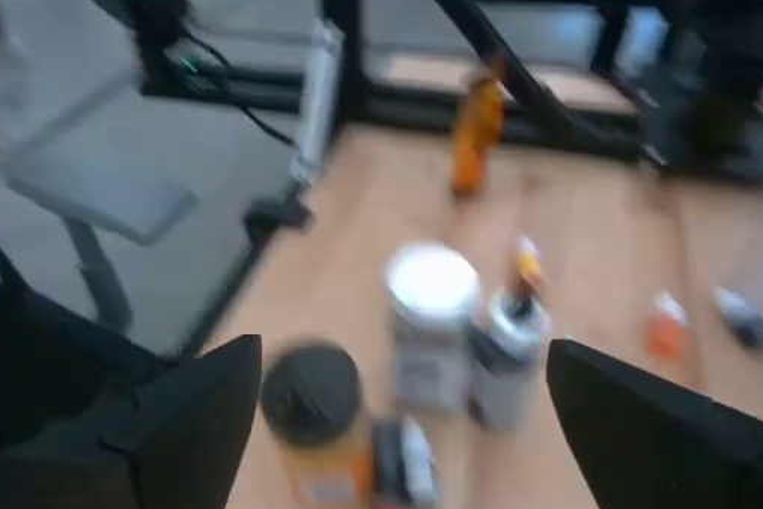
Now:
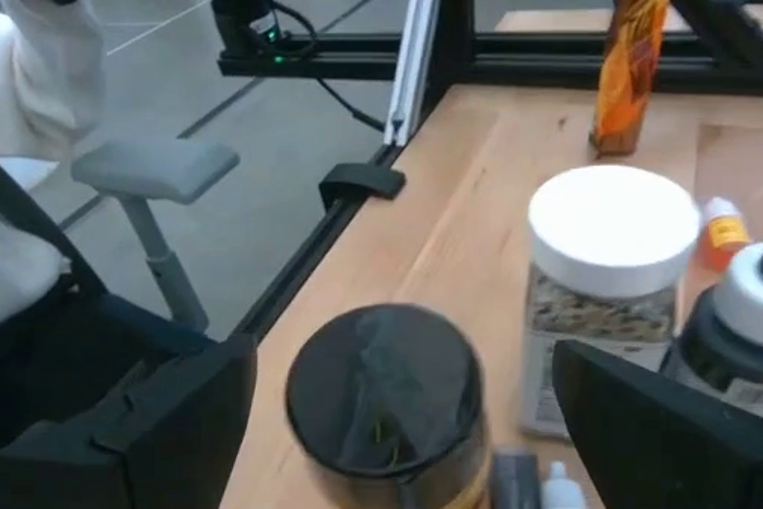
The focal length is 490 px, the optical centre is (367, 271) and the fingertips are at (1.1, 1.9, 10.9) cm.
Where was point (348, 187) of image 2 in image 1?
[266, 219]
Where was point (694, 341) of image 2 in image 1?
[479, 348]
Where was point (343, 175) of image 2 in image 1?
[261, 210]
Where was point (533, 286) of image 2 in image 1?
[394, 319]
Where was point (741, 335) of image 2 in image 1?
[497, 346]
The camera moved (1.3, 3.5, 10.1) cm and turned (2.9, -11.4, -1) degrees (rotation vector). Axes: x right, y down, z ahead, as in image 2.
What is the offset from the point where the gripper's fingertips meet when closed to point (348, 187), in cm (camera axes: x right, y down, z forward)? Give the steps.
In image 1: (266, 219)
Lens distortion: small
Corrected for the turn = (266, 219) rotated by (-2.9, 11.4, 1) degrees = (366, 244)
Parallax in y = 244 - 187 = 57 px
Pixels from centre = 244 - 271 = -27 px
Depth = (focal length * move down - pixels from centre * move ahead) / parallax = (490 * 3.5 - (-27) * 10.1) / 57 = (1715 - (-272.7)) / 57 = 1987.7 / 57 = 34.9 cm
Right of the camera = (x - centre x) * depth / focal length = (348 - 367) * 34.9 / 490 = -1.4 cm
Down from the camera = (y - centre y) * depth / focal length = (187 - 271) * 34.9 / 490 = -6.0 cm
Offset = (right, down, depth) - fingertips = (-1.4, -6.0, 34.9) - (1.1, 1.9, 10.9) = (-2.5, -7.9, 24.0) cm
Is that point where the fingertips would close? no
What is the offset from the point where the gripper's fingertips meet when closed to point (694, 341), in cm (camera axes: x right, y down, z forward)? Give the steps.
In image 1: (479, 348)
Lens distortion: small
Corrected for the turn = (479, 348) rotated by (-2.9, 11.4, 1) degrees = (588, 383)
Parallax in x = 588 - 694 = -106 px
Pixels from centre = 588 - 367 = 221 px
Depth = (focal length * move right - pixels from centre * move ahead) / parallax = (490 * 1.3 - 221 * 10.1) / (-106) = (637 - 2232.1) / (-106) = -1595.1 / (-106) = 15.0 cm
Right of the camera = (x - centre x) * depth / focal length = (694 - 367) * 15.0 / 490 = 10.0 cm
Down from the camera = (y - centre y) * depth / focal length = (341 - 271) * 15.0 / 490 = 2.1 cm
Offset = (right, down, depth) - fingertips = (10.0, 2.1, 15.0) - (1.1, 1.9, 10.9) = (8.9, 0.2, 4.1) cm
Is that point where the fingertips would close? no
